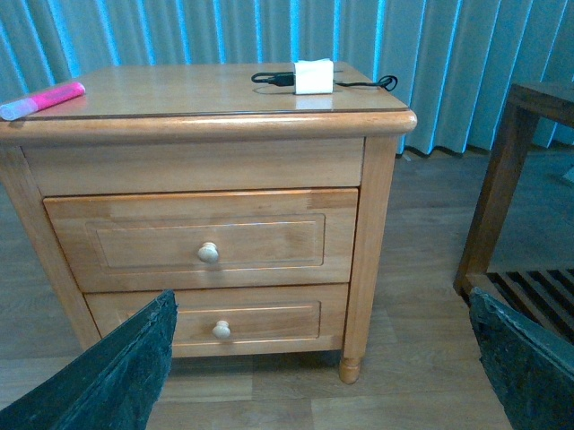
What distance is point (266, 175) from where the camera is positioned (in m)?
0.411

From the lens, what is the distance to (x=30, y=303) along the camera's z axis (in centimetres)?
83.2

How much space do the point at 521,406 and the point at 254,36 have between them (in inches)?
57.89

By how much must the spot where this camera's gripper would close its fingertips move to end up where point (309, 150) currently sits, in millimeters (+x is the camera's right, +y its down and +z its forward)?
(17, -98, 297)

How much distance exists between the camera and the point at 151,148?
38.9 centimetres

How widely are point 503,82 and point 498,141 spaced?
99.5cm

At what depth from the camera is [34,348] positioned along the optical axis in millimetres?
722

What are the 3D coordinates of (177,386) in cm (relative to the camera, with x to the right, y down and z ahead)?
(-20.1, 30.4, 64.3)

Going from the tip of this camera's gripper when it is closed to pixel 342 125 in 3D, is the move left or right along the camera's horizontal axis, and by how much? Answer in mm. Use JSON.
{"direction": "right", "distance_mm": 49}

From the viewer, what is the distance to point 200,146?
0.390 metres

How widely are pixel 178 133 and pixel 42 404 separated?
1.117ft

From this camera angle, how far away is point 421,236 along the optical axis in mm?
1055

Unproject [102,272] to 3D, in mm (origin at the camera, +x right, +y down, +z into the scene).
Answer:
(-248, 72, 475)

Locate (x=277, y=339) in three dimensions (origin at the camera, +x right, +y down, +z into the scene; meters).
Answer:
(-0.016, 0.191, 0.564)

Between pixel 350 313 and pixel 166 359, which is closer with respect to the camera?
pixel 166 359

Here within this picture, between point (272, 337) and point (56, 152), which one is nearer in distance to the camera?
point (56, 152)

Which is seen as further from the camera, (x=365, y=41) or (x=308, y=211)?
(x=365, y=41)

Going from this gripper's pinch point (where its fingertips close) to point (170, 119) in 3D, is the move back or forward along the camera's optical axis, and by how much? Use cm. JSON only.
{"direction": "forward", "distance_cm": 26.8}

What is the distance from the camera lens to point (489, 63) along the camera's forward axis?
56.12 inches

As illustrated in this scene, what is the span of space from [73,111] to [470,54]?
1.480 m

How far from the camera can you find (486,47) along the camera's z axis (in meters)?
1.346

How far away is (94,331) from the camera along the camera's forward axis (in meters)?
0.536

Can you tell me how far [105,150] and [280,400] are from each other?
0.492 metres

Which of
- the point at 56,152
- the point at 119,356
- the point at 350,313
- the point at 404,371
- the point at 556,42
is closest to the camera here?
the point at 119,356

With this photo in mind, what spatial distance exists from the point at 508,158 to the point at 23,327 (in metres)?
1.054

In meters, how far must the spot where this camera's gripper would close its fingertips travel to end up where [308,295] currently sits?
0.422

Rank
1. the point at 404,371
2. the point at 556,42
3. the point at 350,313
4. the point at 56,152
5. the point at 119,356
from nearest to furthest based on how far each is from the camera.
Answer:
the point at 119,356 → the point at 56,152 → the point at 350,313 → the point at 404,371 → the point at 556,42
